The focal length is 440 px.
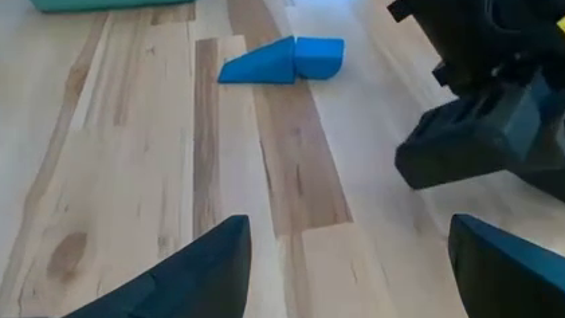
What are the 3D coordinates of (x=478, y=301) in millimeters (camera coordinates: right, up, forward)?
(41, -30, 89)

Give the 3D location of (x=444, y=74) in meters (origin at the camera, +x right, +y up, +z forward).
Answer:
(0.085, 0.044, 0.222)

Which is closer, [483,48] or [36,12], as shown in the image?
[483,48]

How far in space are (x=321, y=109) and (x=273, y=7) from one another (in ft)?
0.575

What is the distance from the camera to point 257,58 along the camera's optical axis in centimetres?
34.1

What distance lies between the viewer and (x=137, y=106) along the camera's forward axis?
0.331 metres

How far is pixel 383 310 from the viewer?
20.0 cm

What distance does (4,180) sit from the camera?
28.2 cm

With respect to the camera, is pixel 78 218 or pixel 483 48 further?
pixel 78 218

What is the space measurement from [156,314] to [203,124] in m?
0.254

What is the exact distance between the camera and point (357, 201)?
0.814 feet

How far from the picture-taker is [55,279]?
226mm

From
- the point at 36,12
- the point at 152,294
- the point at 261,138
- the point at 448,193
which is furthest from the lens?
the point at 36,12

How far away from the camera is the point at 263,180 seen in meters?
0.266

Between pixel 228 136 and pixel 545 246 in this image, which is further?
pixel 228 136

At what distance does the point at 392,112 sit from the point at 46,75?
28.1 cm

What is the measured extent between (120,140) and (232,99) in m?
0.083

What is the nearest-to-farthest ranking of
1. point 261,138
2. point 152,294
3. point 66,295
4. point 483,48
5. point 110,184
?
point 152,294 < point 483,48 < point 66,295 < point 110,184 < point 261,138

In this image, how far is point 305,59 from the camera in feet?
1.082

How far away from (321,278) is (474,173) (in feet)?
0.297

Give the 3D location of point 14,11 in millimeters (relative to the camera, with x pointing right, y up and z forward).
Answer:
(-276, 152, 468)

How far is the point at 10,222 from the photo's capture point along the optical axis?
257 millimetres
